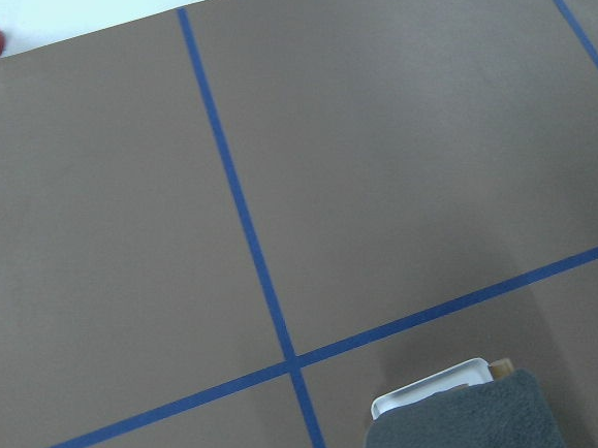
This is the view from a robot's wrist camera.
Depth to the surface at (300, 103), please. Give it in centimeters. ~48.5 cm.
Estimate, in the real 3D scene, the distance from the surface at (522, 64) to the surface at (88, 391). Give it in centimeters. ~51.8 cm.
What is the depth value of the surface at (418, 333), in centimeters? ~41.5 cm.
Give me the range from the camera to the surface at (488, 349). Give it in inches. ~16.2 in.
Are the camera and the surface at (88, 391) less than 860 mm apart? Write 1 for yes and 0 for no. 1
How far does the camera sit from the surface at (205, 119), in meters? ~0.481 m.
